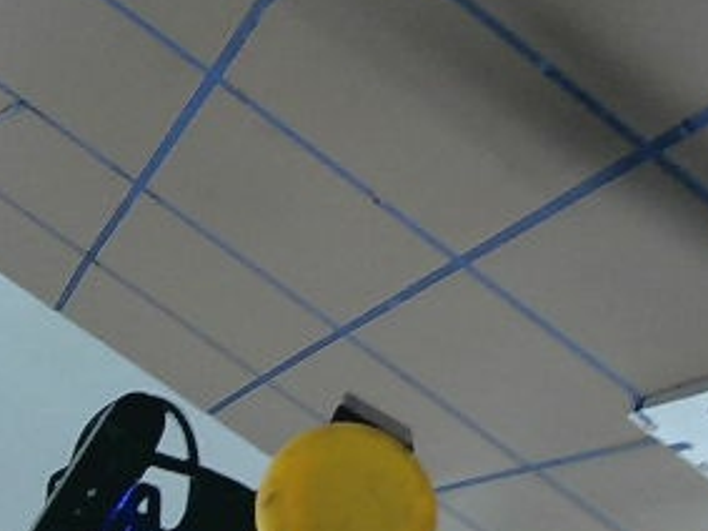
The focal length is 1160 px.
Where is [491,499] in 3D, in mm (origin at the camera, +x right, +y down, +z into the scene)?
(154, 261, 1295)

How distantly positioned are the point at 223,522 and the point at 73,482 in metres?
0.06

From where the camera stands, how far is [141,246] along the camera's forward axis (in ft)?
3.92

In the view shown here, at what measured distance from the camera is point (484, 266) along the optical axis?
91.2cm

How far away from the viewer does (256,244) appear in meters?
1.07

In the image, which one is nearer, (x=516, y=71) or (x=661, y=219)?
(x=516, y=71)

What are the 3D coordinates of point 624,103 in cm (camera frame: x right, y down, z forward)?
(16.0, -9.5, 69.2)

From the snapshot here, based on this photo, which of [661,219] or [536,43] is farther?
[661,219]

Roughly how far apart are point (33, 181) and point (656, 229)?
67.4 centimetres

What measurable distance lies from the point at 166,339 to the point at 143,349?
7.5 centimetres

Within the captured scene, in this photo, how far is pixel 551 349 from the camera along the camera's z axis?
0.97m

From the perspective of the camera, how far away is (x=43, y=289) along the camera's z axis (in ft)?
4.73

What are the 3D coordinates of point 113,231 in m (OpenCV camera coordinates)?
(-0.247, -0.035, 1.195)

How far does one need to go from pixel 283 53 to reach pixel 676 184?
0.28 meters

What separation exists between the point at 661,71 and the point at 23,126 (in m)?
0.65

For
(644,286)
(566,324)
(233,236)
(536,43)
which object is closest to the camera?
(536,43)

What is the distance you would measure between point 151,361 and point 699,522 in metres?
0.70

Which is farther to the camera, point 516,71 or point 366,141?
point 366,141

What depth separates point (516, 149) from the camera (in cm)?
77.3

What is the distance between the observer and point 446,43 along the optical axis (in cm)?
72.3

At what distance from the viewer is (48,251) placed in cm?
133.0

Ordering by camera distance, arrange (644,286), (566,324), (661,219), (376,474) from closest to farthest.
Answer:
(376,474) < (661,219) < (644,286) < (566,324)

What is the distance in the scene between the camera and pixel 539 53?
2.276 feet
